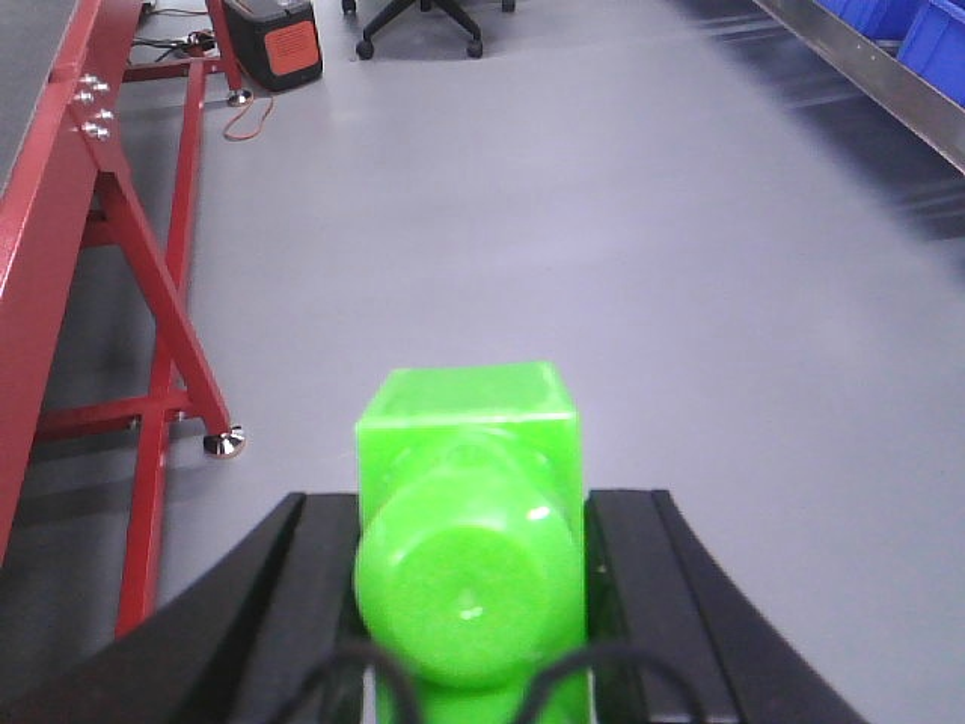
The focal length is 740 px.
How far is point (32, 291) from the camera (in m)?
0.667
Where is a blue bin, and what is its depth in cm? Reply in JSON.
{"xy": [932, 49], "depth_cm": 162.3}
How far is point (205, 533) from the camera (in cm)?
132.6
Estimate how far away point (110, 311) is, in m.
1.721
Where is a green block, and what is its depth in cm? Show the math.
Location: (471, 481)
Endpoints: (361, 546), (583, 542)
Span in pixels = sqrt((583 - 361)^2 + (546 - 542)^2) = 222 px
Actual span: about 2.8 cm
Depth = focal length * actual span / span in pixels = 740 * 2.8 / 222 = 9.3 cm
